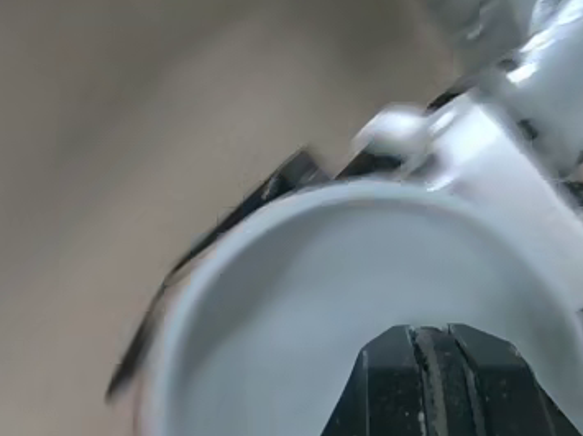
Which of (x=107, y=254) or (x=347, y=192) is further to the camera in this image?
(x=107, y=254)

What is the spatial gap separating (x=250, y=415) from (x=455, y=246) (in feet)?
0.14

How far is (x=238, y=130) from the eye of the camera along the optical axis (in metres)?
0.24

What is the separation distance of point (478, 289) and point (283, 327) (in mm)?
33

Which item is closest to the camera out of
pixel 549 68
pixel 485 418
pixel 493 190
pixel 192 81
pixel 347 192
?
pixel 485 418

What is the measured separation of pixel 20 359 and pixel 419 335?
15.9 cm

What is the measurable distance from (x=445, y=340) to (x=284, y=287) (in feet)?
0.10

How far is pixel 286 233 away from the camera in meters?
0.10

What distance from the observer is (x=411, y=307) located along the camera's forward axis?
0.334 feet

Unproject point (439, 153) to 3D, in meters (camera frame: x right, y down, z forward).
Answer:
(0.035, -0.015, 0.151)

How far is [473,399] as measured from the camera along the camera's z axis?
0.219ft

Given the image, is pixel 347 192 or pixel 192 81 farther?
pixel 192 81

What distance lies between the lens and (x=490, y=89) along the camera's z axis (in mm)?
181

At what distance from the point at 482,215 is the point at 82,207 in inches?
5.92

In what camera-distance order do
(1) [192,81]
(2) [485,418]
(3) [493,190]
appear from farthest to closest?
1. (1) [192,81]
2. (3) [493,190]
3. (2) [485,418]

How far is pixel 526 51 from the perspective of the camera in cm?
18.4

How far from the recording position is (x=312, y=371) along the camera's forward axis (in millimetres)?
100

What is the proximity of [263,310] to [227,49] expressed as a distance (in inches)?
6.37

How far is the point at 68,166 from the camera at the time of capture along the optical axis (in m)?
0.22

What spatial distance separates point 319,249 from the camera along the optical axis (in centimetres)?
9.9

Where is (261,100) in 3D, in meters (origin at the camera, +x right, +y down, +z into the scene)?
(-0.010, -0.042, 0.241)

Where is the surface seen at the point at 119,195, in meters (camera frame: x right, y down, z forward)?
(-0.056, -0.007, 0.220)

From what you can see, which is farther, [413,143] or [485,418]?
[413,143]
